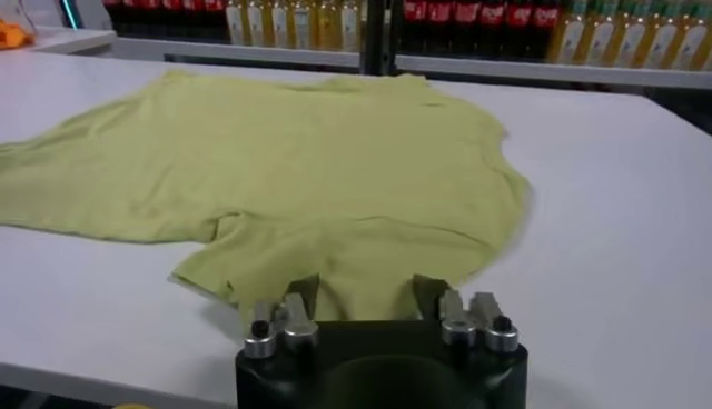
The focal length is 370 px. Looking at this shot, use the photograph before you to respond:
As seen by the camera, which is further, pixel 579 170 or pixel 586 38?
pixel 586 38

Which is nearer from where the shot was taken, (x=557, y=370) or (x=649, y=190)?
(x=557, y=370)

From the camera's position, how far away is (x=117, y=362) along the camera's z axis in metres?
0.193

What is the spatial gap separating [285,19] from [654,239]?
3.601ft

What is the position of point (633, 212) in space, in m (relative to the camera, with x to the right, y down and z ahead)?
(0.227, 0.003, 0.304)

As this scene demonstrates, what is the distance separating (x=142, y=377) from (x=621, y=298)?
0.925ft

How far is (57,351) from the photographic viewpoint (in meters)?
0.197

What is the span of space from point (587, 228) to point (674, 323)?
0.088m

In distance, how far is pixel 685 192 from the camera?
12.97 inches

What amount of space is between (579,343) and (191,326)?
0.725 feet

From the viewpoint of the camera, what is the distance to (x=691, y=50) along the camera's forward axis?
95.4cm

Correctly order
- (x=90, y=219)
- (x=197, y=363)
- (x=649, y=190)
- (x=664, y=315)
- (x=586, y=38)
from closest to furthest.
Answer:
(x=197, y=363) → (x=664, y=315) → (x=90, y=219) → (x=649, y=190) → (x=586, y=38)

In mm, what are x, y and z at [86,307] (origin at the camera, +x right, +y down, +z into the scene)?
(-165, 59, 220)

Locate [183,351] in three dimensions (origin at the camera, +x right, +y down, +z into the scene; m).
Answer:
(-0.096, 0.078, 0.199)

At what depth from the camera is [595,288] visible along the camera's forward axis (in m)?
0.238

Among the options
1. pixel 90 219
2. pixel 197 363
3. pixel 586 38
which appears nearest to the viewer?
pixel 197 363

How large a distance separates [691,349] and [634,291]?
0.133ft

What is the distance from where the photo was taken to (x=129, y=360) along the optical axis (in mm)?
194

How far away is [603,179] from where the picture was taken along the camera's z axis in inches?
13.68

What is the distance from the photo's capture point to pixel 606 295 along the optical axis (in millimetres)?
233

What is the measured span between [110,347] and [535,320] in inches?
9.58

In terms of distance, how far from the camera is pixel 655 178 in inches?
13.71

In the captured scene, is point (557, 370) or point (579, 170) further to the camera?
point (579, 170)
